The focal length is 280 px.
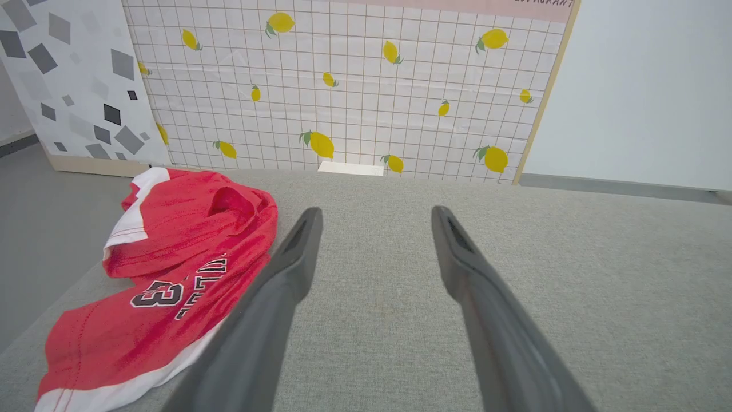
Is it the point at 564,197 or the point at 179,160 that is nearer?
the point at 564,197

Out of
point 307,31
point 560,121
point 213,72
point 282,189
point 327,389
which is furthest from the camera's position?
point 560,121

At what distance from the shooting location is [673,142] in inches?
39.66

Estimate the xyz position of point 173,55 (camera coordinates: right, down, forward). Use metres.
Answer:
(-0.581, -0.423, 0.825)

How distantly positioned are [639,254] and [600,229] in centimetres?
4.9

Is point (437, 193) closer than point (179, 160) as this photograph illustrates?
Yes

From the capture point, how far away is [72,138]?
40.00 inches

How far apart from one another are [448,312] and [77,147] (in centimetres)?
146.8

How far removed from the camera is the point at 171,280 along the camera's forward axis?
220 mm

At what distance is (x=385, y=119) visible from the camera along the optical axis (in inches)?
34.96

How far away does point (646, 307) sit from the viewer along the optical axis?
24.3 cm

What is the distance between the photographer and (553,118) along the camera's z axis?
3.302 ft

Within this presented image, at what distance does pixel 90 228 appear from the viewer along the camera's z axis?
85.5 centimetres

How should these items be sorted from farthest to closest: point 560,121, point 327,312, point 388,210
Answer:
point 560,121
point 388,210
point 327,312

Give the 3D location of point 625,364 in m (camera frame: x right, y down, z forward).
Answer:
(0.199, 0.130, 0.200)

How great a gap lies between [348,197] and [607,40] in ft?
3.483

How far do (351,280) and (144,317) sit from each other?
0.523ft

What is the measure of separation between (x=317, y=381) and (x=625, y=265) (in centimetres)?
33.5

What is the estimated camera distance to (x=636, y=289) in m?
0.262

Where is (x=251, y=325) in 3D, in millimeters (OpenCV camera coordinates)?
(-26, 30, 63)

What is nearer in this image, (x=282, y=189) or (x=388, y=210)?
(x=388, y=210)

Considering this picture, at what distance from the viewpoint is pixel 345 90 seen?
2.793ft

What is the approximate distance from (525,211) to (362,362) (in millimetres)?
301
